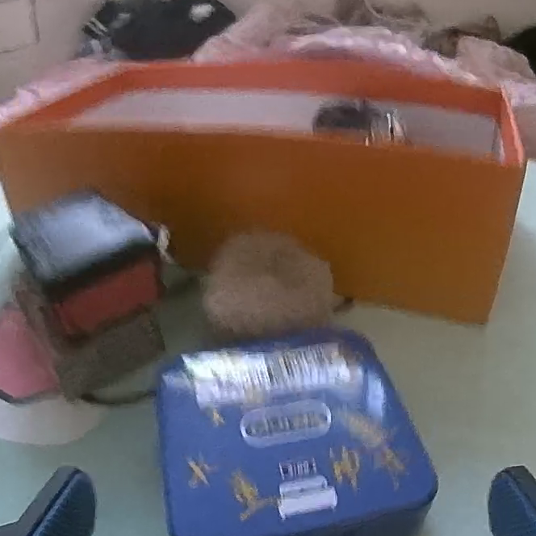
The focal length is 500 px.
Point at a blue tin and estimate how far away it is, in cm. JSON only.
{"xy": [295, 453], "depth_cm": 11.6}
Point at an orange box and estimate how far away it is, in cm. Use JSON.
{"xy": [291, 203], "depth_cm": 17.1}
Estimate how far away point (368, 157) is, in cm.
15.1
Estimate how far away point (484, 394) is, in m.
0.156
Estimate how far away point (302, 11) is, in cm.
116.0
